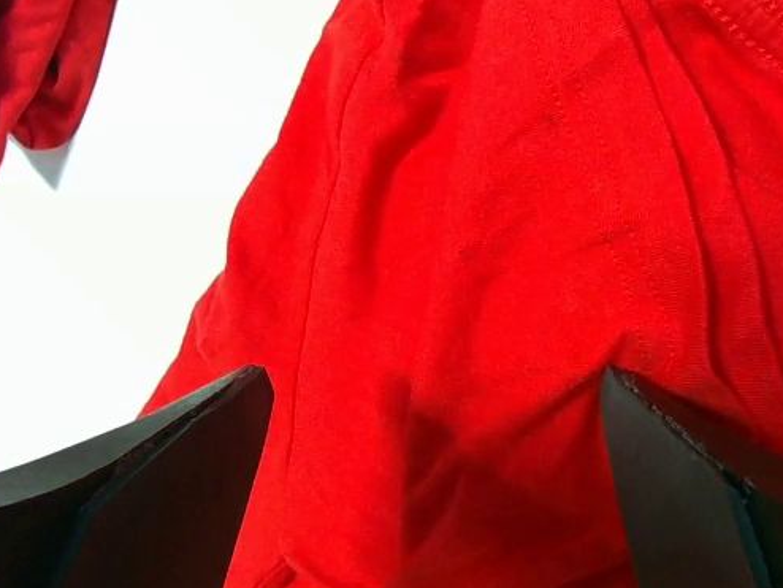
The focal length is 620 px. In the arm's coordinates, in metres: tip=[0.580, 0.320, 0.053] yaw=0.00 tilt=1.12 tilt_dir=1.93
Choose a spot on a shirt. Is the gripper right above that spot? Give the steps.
Shirt: pixel (557, 238)
Where the gripper would land: (478, 380)
Gap right in the image ≈ 0.023 m
Gap up in the image ≈ 0.036 m
Image right, in the arm's axes = (cos(yaw), sin(yaw)) = (cos(0.00), sin(0.00)) = (1.000, 0.000)
Image up, in the arm's axes = (-sin(yaw), cos(yaw)) = (0.000, 1.000)
Move = gap right × image right + gap up × image up = 0.023 × (1.000, 0.000) + 0.036 × (0.000, 1.000) = (0.023, 0.036) m
Target = tip + move = (0.580, 0.320) + (0.023, 0.036) = (0.603, 0.356) m
Distance to move = √(0.023² + 0.036²) = 0.043 m
Lined up (within 0.02 m)? 0.043 ≥ 0.02, so no
